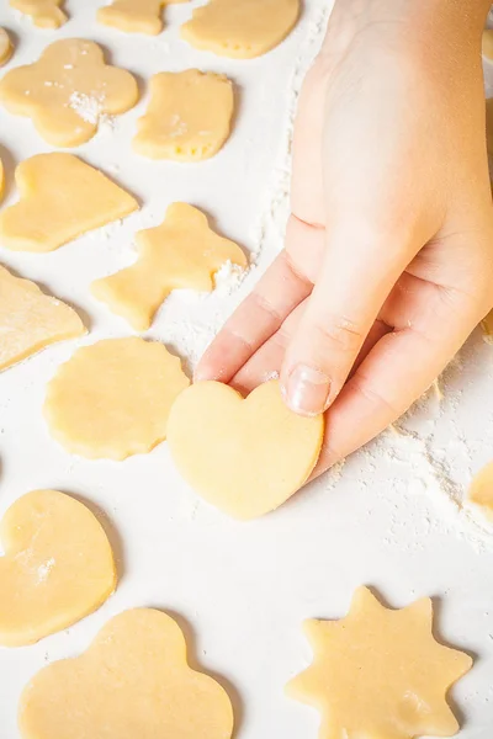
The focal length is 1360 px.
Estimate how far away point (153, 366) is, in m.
0.500
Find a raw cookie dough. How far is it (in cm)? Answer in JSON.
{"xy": [127, 687], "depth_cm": 43.0}
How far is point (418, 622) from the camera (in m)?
0.446
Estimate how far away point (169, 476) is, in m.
0.481
